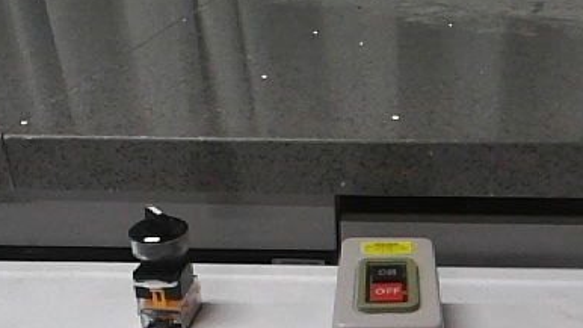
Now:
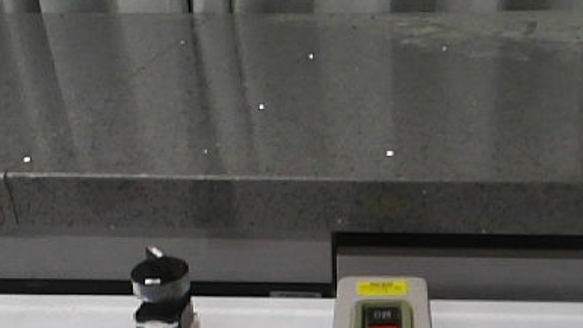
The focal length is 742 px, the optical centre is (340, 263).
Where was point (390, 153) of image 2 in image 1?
[395, 117]
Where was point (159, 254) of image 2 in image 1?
[158, 212]
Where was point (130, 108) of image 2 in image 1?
[131, 77]
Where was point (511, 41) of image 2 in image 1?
[518, 18]
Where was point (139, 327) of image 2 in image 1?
[138, 287]
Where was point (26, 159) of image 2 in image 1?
[23, 122]
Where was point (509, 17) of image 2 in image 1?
out of view
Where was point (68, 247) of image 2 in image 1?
[66, 212]
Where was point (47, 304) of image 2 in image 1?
[44, 271]
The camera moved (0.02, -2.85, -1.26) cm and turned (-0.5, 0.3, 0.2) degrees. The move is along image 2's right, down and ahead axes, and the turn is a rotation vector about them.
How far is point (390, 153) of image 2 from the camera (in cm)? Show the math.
Match in image 1: (395, 117)
Lens distortion: small
Corrected for the turn = (395, 117) rotated by (0.5, -0.3, -0.2) degrees = (391, 110)
Shift in y = 110 - 153 = -43 px
Pixels from centre = 110 - 263 = -153 px
Depth = (focal length * move down - pixels from centre * move ahead) / shift = (742 * (-2.85) - (-153) * (-1.26)) / (-43) = (-2114.7 - 192.78) / (-43) = -2307.48 / (-43) = 53.7 cm
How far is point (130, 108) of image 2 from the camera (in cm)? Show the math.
Match in image 1: (131, 77)
Lens distortion: small
Corrected for the turn = (131, 77) rotated by (0.5, -0.3, -0.2) degrees = (126, 71)
Shift in y = 71 - 108 = -37 px
Pixels from centre = 71 - 263 = -192 px
Depth = (focal length * move down - pixels from centre * move ahead) / shift = (742 * (-2.85) - (-192) * (-1.26)) / (-37) = (-2114.7 - 241.92) / (-37) = -2356.62 / (-37) = 63.7 cm
